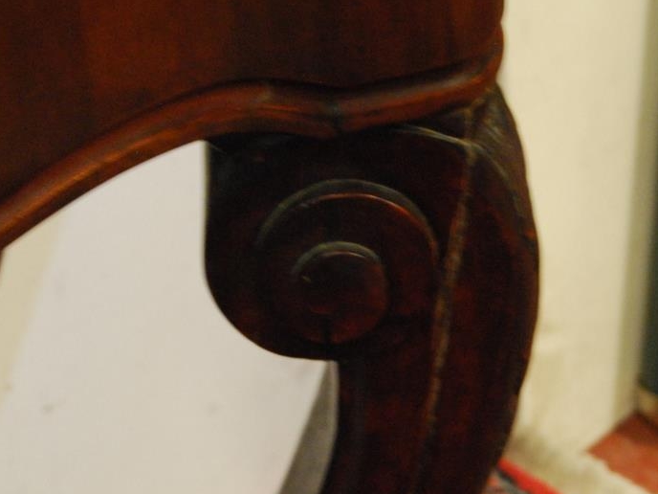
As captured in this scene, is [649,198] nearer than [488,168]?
No

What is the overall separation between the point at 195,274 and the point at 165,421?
0.14m

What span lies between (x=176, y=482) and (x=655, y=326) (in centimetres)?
57

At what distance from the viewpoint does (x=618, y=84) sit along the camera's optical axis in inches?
59.2

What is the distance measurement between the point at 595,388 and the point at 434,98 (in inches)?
47.6

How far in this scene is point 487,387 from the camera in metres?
0.59

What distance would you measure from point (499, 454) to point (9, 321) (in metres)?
0.63

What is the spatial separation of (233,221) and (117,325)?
74cm

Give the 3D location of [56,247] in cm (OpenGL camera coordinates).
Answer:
(-20, 0, -118)

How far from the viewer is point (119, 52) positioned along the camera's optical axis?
1.53ft

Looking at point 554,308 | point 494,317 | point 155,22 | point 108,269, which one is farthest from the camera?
point 554,308

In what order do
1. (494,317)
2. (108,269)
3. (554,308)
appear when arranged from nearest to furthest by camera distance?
(494,317) < (108,269) < (554,308)

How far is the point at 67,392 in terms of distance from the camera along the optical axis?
1.25 meters

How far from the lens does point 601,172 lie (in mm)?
1542

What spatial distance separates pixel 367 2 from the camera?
49 centimetres

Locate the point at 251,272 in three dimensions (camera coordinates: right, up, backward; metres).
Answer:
(-0.03, -0.01, -0.54)

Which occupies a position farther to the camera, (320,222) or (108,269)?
(108,269)

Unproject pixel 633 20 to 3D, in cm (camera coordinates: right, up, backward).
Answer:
(29, 22, -148)

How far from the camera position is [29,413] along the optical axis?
123cm

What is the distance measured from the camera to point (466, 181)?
1.79ft

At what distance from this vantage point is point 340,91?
1.68 feet

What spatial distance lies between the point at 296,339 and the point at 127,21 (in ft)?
0.47
